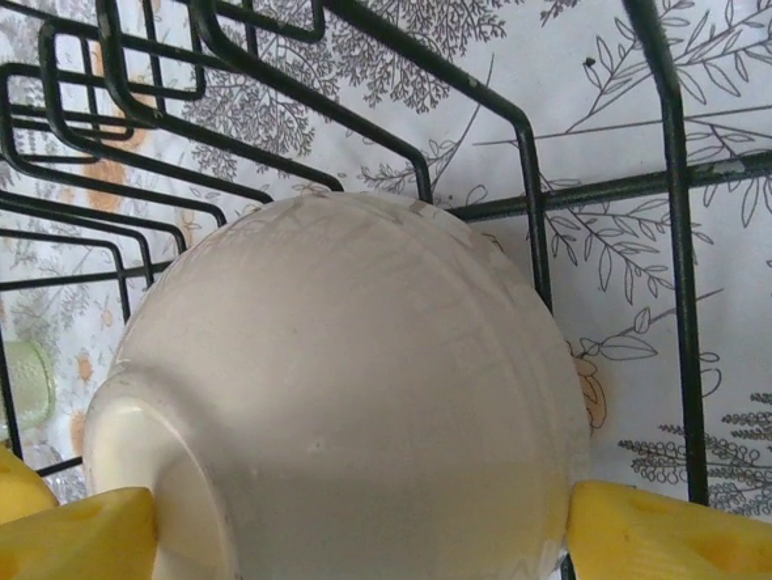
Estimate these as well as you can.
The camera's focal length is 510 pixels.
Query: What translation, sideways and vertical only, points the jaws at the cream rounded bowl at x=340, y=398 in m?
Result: Left 0.004 m, up 0.027 m
